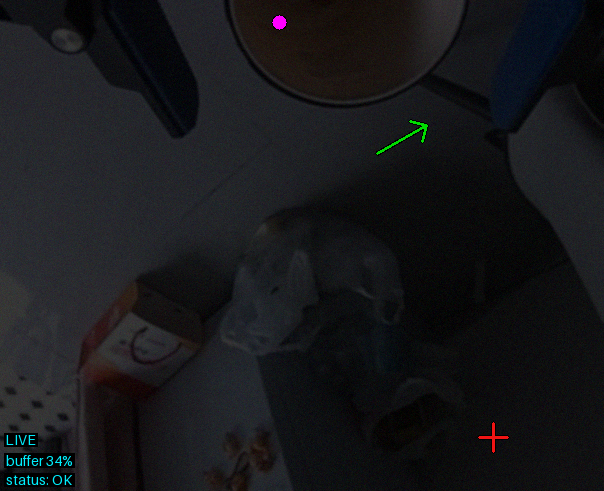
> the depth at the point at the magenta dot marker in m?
0.567
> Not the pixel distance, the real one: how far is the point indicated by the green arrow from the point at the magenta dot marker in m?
0.478
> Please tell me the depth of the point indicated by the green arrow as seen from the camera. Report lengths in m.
0.935
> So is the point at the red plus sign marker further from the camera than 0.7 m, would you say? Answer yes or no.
Yes
